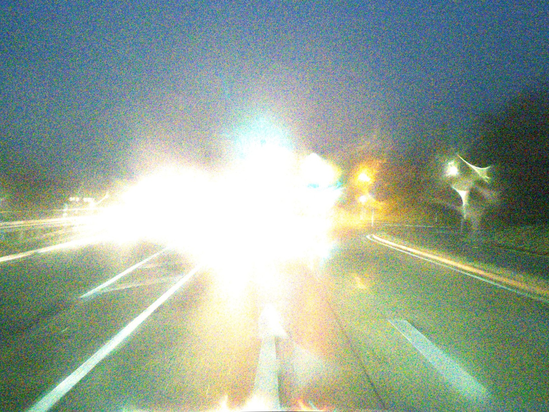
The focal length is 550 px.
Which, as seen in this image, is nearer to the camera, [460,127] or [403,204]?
[460,127]

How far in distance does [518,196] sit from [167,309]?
191ft

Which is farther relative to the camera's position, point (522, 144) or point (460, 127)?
point (522, 144)

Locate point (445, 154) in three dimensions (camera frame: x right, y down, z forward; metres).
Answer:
(10.61, -3.03, 34.26)

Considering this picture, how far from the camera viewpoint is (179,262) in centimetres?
1471

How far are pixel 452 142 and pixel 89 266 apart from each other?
2660 cm

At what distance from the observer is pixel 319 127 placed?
43540mm

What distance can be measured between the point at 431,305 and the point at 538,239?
15.8 m

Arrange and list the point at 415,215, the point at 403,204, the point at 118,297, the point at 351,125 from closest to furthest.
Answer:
the point at 118,297 → the point at 351,125 → the point at 415,215 → the point at 403,204

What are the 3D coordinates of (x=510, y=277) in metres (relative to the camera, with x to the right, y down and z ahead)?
(4.94, 1.42, 11.51)

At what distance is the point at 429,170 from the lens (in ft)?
114

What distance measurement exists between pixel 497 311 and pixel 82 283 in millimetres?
7144

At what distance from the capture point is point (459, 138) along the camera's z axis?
111ft

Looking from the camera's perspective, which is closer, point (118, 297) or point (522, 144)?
point (118, 297)

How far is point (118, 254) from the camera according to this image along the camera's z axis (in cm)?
1620

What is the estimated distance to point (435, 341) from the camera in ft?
21.1

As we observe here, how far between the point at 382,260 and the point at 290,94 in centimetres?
2914

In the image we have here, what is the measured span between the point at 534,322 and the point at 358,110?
3669 centimetres

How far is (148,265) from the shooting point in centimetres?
1370

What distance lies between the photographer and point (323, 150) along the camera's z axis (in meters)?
43.7

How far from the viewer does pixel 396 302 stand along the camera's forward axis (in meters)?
9.06

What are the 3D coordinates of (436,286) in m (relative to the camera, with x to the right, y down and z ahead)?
(3.16, 1.50, 10.78)

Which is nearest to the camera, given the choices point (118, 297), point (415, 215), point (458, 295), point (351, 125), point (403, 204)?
point (118, 297)
